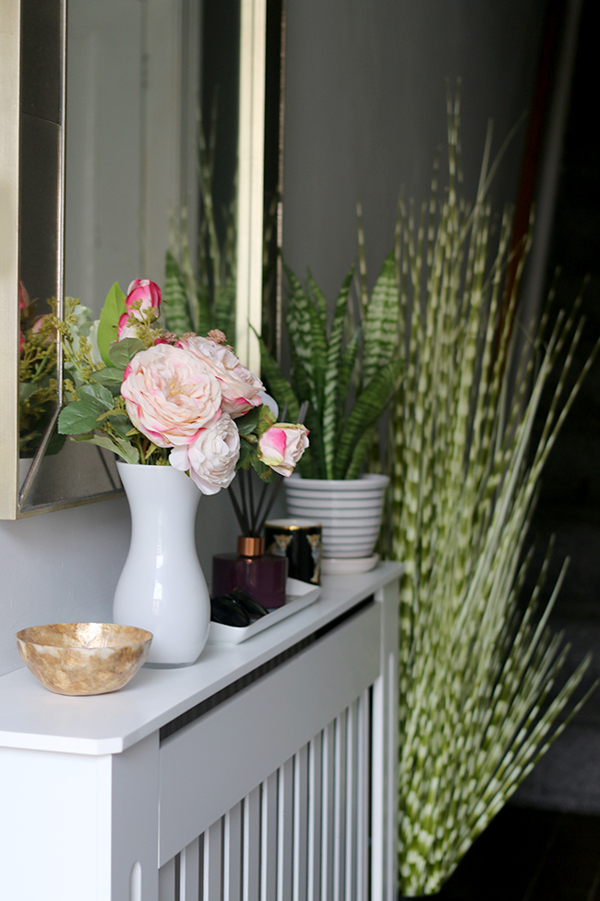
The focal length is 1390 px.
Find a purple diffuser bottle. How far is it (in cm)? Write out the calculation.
Position in the image: (251, 572)
Edge pixels: (212, 558), (284, 584)
Apparent size = sqrt((284 - 212)**2 + (584 - 558)**2) = 77 px
Actual size ~ 9.2 cm
Distance = focal length * actual size / apparent size = 1390 * 9.2 / 77 = 166.1 cm
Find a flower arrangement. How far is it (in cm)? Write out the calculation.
Position in the image: (168, 395)
Edge pixels: (54, 323), (292, 469)
Apparent size = sqrt((292 - 54)**2 + (469 - 323)**2) = 279 px
Actual size ~ 27.8 cm
Distance = focal length * actual size / apparent size = 1390 * 27.8 / 279 = 138.5 cm
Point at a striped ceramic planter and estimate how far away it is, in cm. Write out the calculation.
Position in the image: (341, 511)
Edge pixels: (285, 483), (378, 530)
Apparent size = sqrt((378 - 285)**2 + (530 - 483)**2) = 104 px
Actual size ~ 15.4 cm
Distance = focal length * actual size / apparent size = 1390 * 15.4 / 104 = 205.8 cm
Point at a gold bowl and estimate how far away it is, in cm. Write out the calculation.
Position in the image: (83, 655)
Edge pixels: (21, 656), (147, 655)
Apparent size = sqrt((147 - 21)**2 + (656 - 655)**2) = 126 px
Actual size ~ 11.6 cm
Distance = focal length * actual size / apparent size = 1390 * 11.6 / 126 = 128.0 cm
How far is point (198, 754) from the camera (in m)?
1.391
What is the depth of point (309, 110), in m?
2.344
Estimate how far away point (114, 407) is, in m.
1.377
